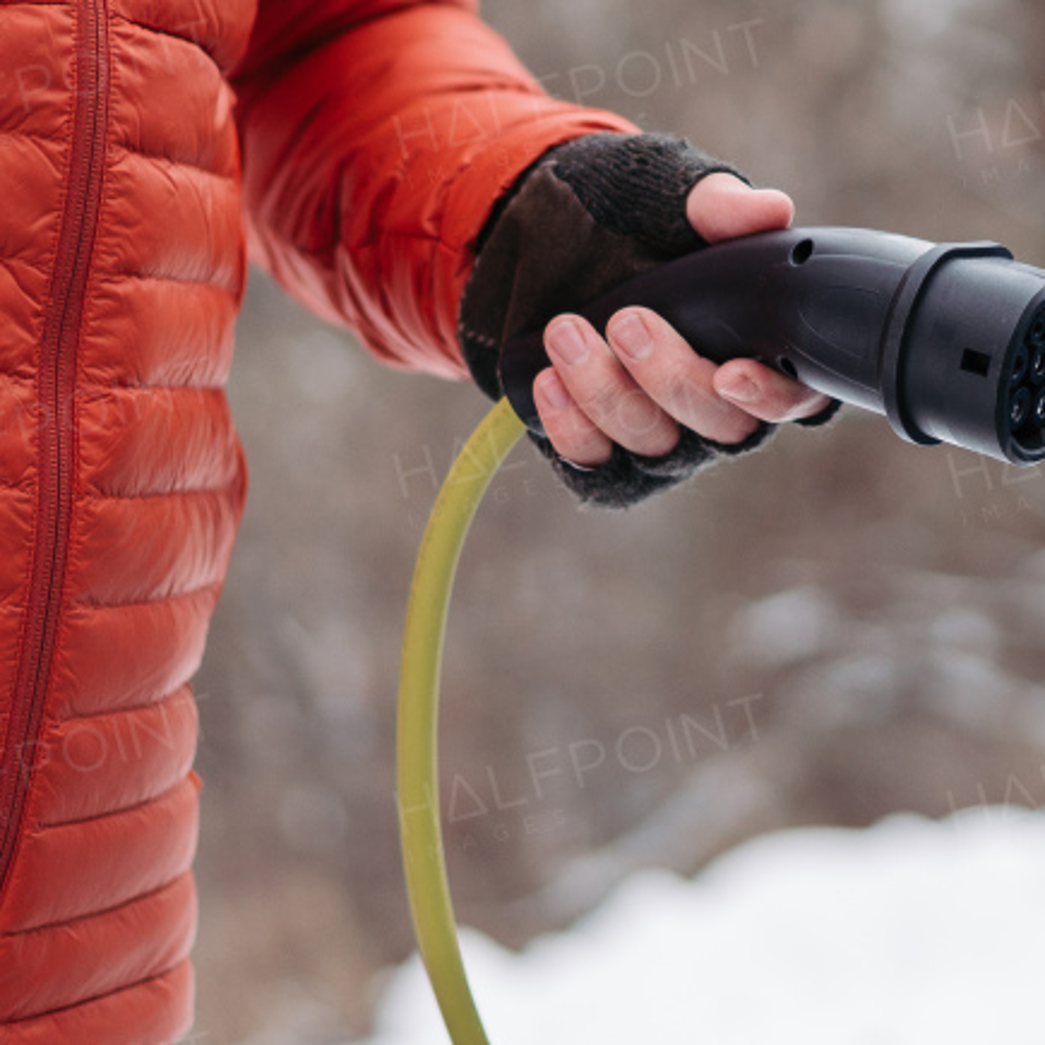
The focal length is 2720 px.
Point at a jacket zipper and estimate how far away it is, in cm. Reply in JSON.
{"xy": [56, 311], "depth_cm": 84.6}
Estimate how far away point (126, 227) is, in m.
0.86
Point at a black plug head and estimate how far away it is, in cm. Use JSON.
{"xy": [995, 354], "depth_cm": 83.9}
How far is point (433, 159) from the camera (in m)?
1.02
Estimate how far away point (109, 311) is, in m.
0.86
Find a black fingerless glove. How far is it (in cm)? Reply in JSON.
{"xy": [577, 267], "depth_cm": 95.6}
